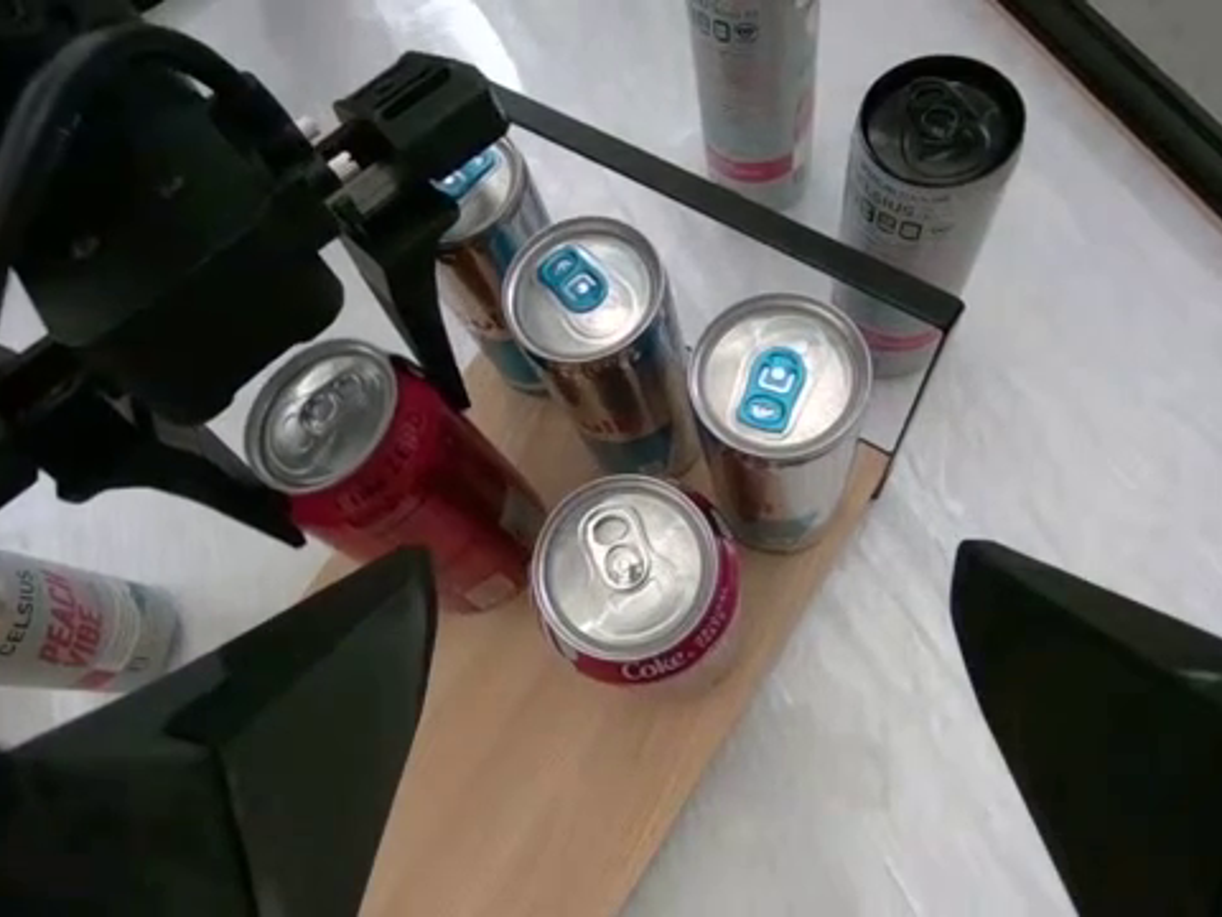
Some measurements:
- the red canned beverage at (637, 584) camera depth: 237 millimeters
- object width the red canned beverage at (637, 584): 60 millimeters
- true distance the red canned beverage at (637, 584) to the black-topped can at (938, 131): 187 millimeters
